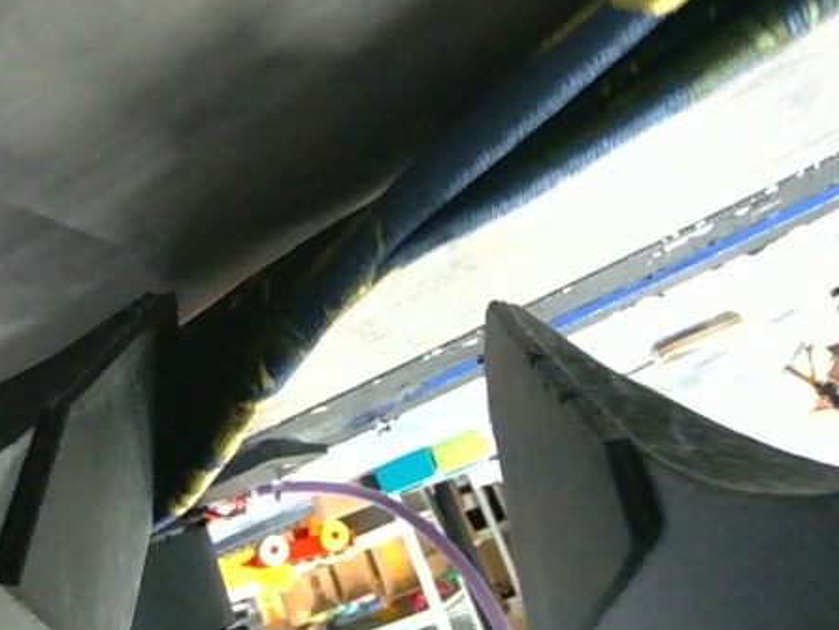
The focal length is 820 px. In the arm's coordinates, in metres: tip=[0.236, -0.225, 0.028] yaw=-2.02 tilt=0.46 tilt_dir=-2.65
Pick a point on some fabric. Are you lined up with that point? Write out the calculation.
Fabric: at (266, 344)
Going straight down, the gripper lands at: (298, 235)
Offset right in the picture ≈ -0.013 m
Offset up in the picture ≈ 0.006 m, after correcting for the viewing angle (in raw pixels, the point is below the landing spot)
Picture right, in the arm's axes = (cos(yaw), sin(yaw)) = (cos(-2.02), sin(-2.02)) = (-0.434, -0.901)
Picture up, in the arm's axes = (-sin(yaw), cos(yaw)) = (0.901, -0.434)
Move = offset right × picture right + offset up × picture up = -0.013 × (-0.434, -0.901) + 0.006 × (0.901, -0.434) = (0.011, 0.009) m
Target = tip + move = (0.236, -0.225) + (0.011, 0.009) = (0.247, -0.216) m
Distance to move = √(0.011² + 0.009²) = 0.014 m
Lined up (within 0.02 m)? 0.014 < 0.02, so yes
